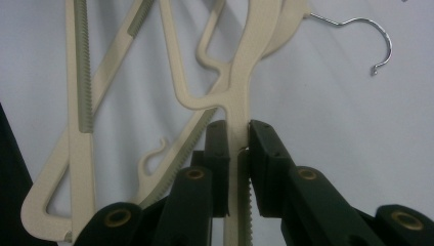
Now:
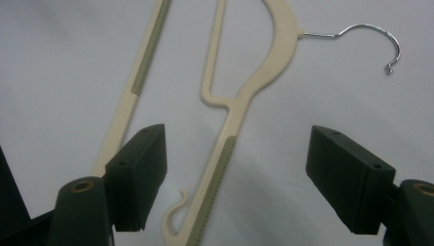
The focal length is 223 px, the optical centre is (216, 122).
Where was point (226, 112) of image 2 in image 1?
[217, 75]
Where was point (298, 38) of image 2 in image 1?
[303, 17]
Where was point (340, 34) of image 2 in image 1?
[343, 23]
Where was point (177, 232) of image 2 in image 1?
[151, 173]
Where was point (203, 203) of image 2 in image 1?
[178, 154]
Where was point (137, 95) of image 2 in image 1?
[132, 38]
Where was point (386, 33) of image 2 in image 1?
[385, 34]
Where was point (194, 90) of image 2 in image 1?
[191, 46]
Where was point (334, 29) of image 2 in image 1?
[340, 16]
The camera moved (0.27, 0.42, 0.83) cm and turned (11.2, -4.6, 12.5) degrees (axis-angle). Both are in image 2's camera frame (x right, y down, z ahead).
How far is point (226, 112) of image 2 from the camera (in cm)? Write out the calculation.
In image 1: (217, 75)
Lens distortion: small
Without the rotation = (217, 75) rotated by (-11.2, 4.6, -12.5) degrees = (229, 118)
Disparity in y = 118 - 112 = 6 px, too small to triangulate
Depth ≈ 15.8 cm
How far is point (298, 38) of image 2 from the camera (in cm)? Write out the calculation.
In image 1: (303, 17)
Lens distortion: small
Without the rotation = (303, 17) rotated by (-11.2, 4.6, -12.5) degrees = (297, 47)
Disparity in y = 47 - 38 = 9 px, too small to triangulate
Depth ≈ 18.8 cm
